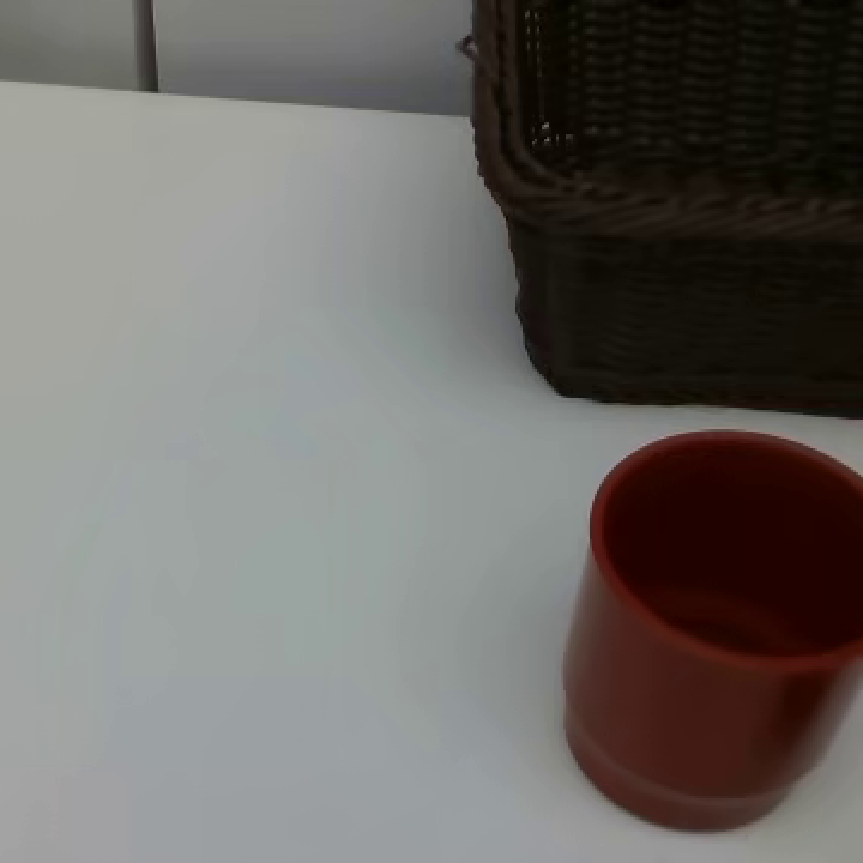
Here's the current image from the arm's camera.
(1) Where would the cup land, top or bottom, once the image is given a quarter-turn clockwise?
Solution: Bottom.
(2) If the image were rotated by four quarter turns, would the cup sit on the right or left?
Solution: Right.
